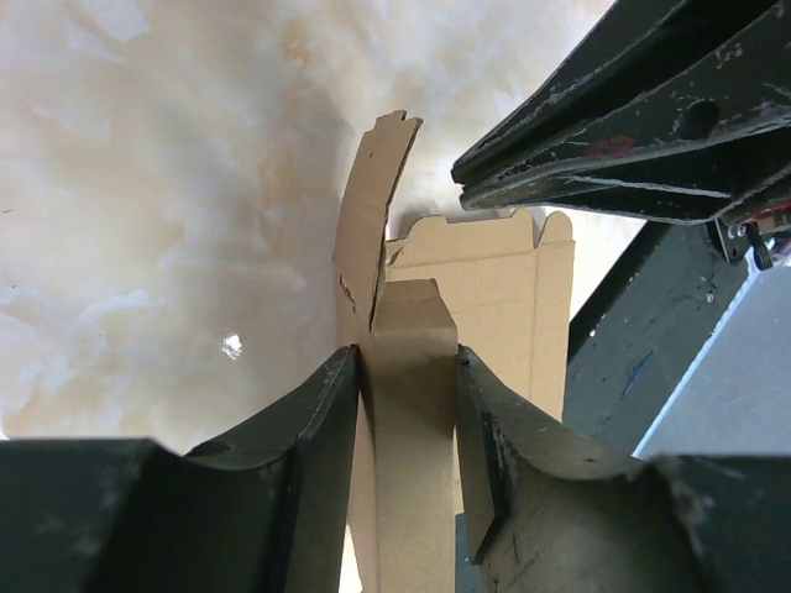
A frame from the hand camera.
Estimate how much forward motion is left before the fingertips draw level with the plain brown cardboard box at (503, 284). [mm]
around 79 mm
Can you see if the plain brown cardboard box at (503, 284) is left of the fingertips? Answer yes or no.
no
